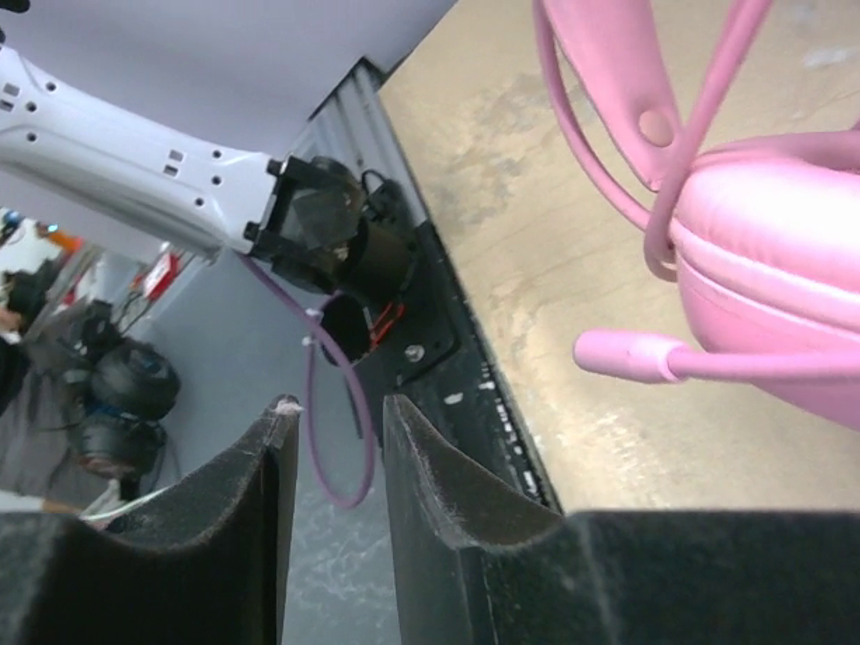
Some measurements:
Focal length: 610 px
1. Does the end effector have to travel left to line up with the pink headphones at [762, 276]? Write 1 for yes and 0 for no.
0
